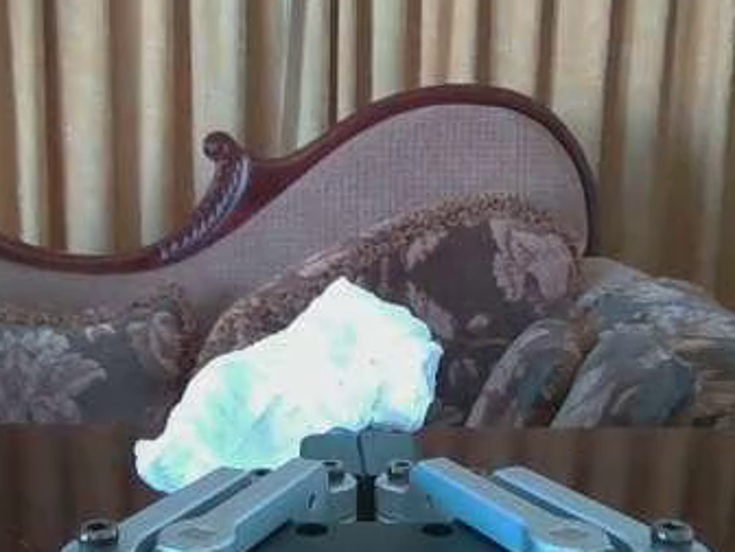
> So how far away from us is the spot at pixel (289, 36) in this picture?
224.0 cm
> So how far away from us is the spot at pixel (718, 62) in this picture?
239.1 cm
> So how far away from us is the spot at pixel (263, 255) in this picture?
176.7 cm
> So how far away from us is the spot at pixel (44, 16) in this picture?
217.3 cm
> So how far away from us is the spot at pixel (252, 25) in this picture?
222.0 cm
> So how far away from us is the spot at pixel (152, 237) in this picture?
232.3 cm
